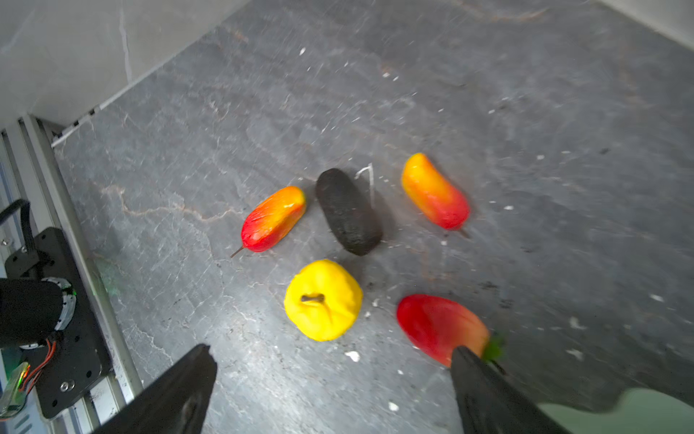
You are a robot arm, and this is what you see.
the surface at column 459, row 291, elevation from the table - 0.0 inches
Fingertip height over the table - 6.1 inches
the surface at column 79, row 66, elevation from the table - 1.3 inches
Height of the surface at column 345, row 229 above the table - 1.5 inches
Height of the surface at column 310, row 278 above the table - 2.0 inches
